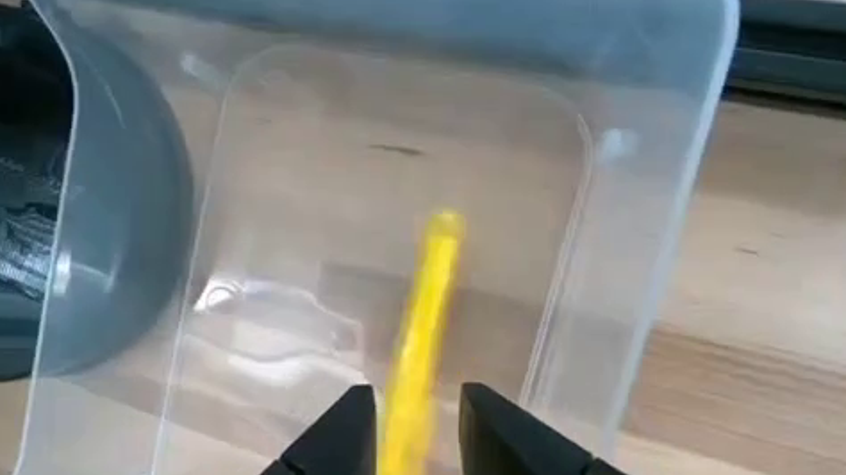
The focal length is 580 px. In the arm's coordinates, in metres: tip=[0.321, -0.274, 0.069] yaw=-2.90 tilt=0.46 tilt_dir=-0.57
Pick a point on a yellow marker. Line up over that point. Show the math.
Yellow marker: at (411, 416)
Going straight down, the gripper lands at: (478, 360)
Offset right in the image ≈ -0.021 m
Offset up in the image ≈ -0.018 m
Image right, in the arm's axes = (cos(yaw), sin(yaw)) = (cos(-2.90), sin(-2.90)) = (-0.971, -0.239)
Image up, in the arm's axes = (-sin(yaw), cos(yaw)) = (0.239, -0.971)
Move = offset right × image right + offset up × image up = -0.021 × (-0.971, -0.239) + (-0.018) × (0.239, -0.971) = (0.016, 0.022) m
Target = tip + move = (0.321, -0.274) + (0.016, 0.022) = (0.337, -0.252) m
Length of the move = √(0.016² + 0.022²) = 0.027 m
Lined up before the move (within 0.02 m)? 0.027 ≥ 0.02, so no
